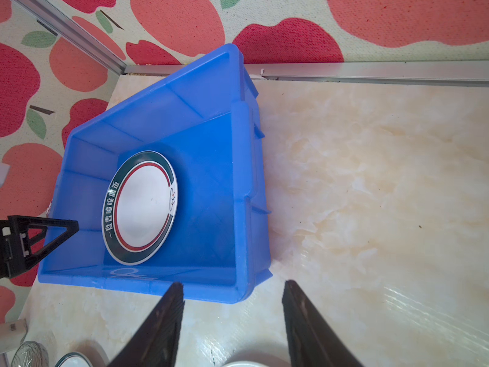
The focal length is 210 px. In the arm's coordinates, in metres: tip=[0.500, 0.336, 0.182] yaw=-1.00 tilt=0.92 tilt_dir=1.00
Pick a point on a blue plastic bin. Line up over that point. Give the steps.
Blue plastic bin: pixel (193, 117)
Spot straight below the gripper: (300, 270)
Gap right in the image ≈ -0.140 m
Gap up in the image ≈ 0.213 m
Image right, in the arm's axes = (cos(yaw), sin(yaw)) = (cos(-1.00), sin(-1.00)) = (0.540, -0.841)
Image up, in the arm's axes = (-sin(yaw), cos(yaw)) = (0.841, 0.540)
Move = gap right × image right + gap up × image up = -0.140 × (0.540, -0.841) + 0.213 × (0.841, 0.540) = (0.104, 0.233) m
Target = tip + move = (0.500, 0.336) + (0.104, 0.233) = (0.604, 0.569) m
Distance to move = √(0.104² + 0.233²) = 0.255 m
Lined up to begin with (within 0.02 m)? 0.255 ≥ 0.02, so no
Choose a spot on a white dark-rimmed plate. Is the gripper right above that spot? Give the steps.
White dark-rimmed plate: pixel (140, 203)
Spot straight below the gripper: (300, 270)
Gap right in the image ≈ -0.256 m
Gap up in the image ≈ 0.095 m
Image right, in the arm's axes = (cos(yaw), sin(yaw)) = (cos(-1.00), sin(-1.00)) = (0.540, -0.841)
Image up, in the arm's axes = (-sin(yaw), cos(yaw)) = (0.841, 0.540)
Move = gap right × image right + gap up × image up = -0.256 × (0.540, -0.841) + 0.095 × (0.841, 0.540) = (-0.058, 0.267) m
Target = tip + move = (0.500, 0.336) + (-0.058, 0.267) = (0.442, 0.603) m
Distance to move = √((-0.058)² + 0.267²) = 0.273 m
Lined up (within 0.02 m)? 0.273 ≥ 0.02, so no
